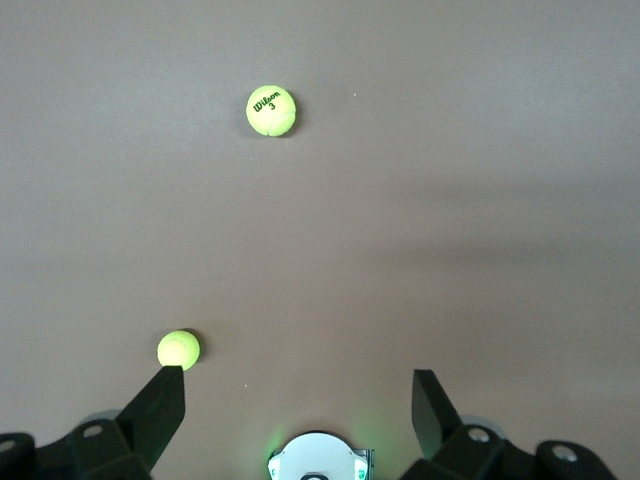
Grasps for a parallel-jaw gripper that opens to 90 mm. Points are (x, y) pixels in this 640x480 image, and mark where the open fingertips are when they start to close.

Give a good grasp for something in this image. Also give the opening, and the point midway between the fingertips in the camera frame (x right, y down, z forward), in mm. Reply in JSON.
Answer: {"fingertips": [[261, 140], [284, 81]], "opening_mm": 87, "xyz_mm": [-72, -189, 551]}

